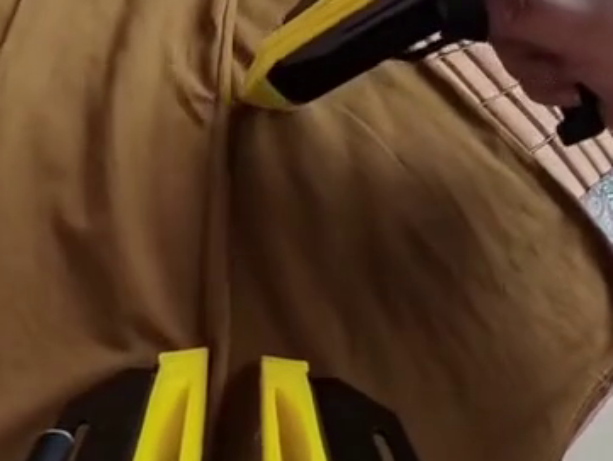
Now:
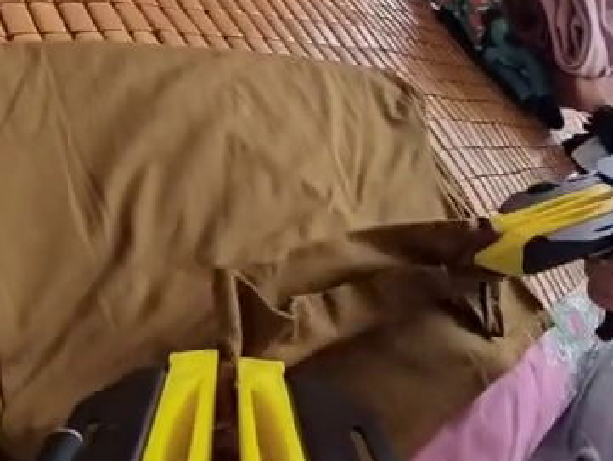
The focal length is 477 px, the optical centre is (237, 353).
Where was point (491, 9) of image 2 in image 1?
out of view
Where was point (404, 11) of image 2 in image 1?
out of view
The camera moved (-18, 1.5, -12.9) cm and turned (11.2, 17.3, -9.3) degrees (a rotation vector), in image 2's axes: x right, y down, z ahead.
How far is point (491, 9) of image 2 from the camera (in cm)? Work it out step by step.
Same point in image 1: out of view, so can't triangulate
Estimated depth: about 70.6 cm
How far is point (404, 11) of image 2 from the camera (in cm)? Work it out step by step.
Same point in image 1: out of view, so can't triangulate
Estimated depth: about 73.5 cm
